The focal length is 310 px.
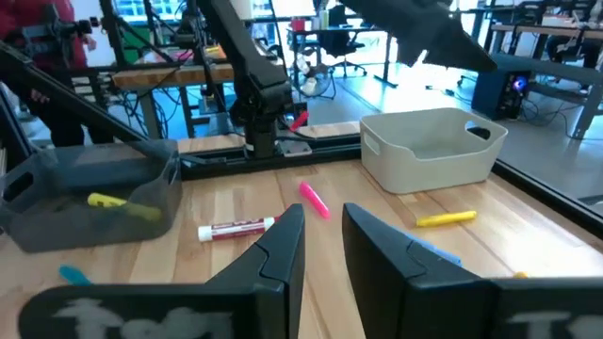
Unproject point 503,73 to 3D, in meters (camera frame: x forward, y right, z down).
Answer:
(2.865, 1.927, -0.875)

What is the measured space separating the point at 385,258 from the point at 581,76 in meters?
3.51

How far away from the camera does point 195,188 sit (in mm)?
489

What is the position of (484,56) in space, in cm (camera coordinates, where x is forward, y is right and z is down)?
(31.5, 19.2, -11.5)

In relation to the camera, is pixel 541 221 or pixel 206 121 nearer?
pixel 541 221

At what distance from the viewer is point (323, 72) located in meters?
3.84

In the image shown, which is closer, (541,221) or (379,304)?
(379,304)

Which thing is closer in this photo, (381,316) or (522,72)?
(381,316)

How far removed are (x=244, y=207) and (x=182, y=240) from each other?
0.10 metres

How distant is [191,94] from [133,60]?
1.22 metres

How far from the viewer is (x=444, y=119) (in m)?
0.56

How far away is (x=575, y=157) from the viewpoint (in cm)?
228.3

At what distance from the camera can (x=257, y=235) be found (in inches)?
15.14

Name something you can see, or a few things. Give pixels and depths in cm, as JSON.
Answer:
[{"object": "pink marker", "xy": [314, 200], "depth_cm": 43.8}]

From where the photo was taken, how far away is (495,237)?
0.37 m

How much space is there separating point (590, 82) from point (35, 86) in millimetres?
3508

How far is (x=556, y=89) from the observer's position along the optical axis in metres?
2.86

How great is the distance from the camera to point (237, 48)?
468 millimetres
